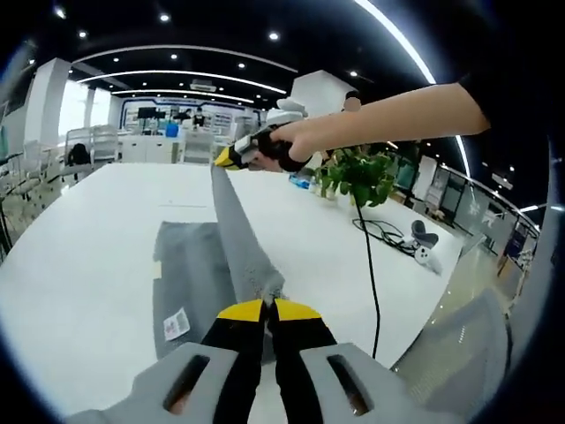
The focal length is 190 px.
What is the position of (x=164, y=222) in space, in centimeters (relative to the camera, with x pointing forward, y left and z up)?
(40.6, 27.7, -1.8)

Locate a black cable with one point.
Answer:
(371,268)

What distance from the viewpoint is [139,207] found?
438mm

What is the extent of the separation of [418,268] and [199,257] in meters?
0.650

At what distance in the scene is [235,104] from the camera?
544.9cm

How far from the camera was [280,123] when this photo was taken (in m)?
0.290

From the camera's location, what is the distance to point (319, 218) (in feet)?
2.188

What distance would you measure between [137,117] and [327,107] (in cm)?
536.2

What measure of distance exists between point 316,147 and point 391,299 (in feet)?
1.160

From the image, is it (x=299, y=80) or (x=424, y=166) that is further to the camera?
(x=424, y=166)

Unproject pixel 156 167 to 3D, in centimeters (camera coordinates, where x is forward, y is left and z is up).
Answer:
(83.2, 63.8, 25.4)

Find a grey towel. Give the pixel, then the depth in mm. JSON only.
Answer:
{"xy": [196, 274], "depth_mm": 292}

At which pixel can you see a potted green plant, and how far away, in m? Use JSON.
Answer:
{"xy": [357, 174], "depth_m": 0.722}

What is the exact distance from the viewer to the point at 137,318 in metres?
0.173

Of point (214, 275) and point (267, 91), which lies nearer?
point (214, 275)

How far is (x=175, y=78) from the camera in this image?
394.4 cm

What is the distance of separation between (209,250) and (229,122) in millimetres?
6233

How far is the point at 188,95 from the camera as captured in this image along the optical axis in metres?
4.738

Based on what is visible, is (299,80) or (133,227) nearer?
(133,227)

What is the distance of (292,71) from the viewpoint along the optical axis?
3362 mm

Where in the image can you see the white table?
(88, 256)
